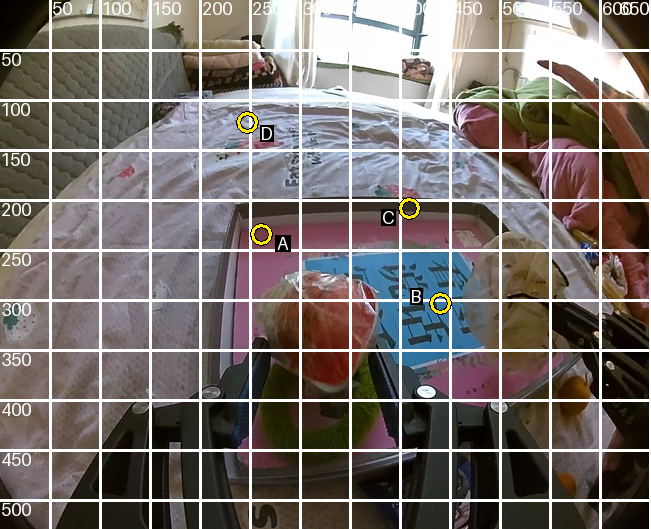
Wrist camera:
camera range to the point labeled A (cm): 24
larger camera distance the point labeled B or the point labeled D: point labeled D
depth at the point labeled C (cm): 27
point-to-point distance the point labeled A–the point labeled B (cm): 18
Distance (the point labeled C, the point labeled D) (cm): 48
